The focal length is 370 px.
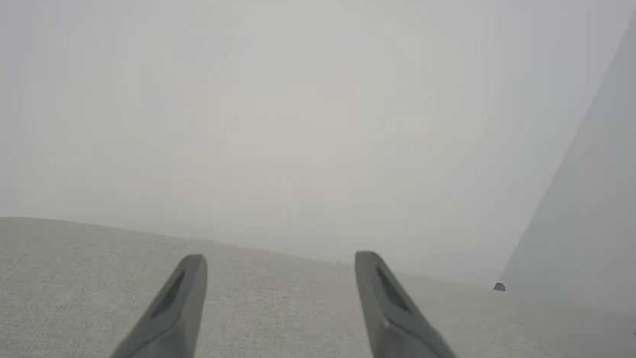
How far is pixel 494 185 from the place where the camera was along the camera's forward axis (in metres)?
0.734

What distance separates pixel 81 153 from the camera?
23.93 inches

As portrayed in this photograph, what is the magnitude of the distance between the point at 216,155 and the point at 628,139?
0.776 m

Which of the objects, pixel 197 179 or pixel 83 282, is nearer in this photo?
pixel 83 282

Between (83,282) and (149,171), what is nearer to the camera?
(83,282)

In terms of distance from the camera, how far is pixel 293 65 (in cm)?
61.9

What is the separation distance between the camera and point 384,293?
85 mm

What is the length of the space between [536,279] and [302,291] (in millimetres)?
673

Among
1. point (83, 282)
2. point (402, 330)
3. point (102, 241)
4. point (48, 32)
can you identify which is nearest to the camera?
point (402, 330)

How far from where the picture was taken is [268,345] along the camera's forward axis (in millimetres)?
296

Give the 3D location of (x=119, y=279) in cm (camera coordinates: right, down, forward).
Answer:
(-19.3, 9.7, 33.8)

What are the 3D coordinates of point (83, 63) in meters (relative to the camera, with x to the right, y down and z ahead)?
(-0.364, -0.181, 0.571)

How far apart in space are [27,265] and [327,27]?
516 mm

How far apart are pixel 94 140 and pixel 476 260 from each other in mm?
763

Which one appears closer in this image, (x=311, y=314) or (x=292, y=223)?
(x=311, y=314)

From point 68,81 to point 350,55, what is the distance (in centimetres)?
44.8

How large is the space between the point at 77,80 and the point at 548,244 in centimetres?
94.5

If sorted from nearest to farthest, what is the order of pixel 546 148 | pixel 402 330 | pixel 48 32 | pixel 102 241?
pixel 402 330 → pixel 102 241 → pixel 48 32 → pixel 546 148

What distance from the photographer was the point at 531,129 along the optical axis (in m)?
0.709

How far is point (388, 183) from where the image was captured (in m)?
0.701

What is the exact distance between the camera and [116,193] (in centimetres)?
63.6

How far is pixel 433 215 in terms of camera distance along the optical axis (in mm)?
736

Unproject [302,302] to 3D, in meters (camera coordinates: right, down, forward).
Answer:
(-0.015, 0.127, 0.369)
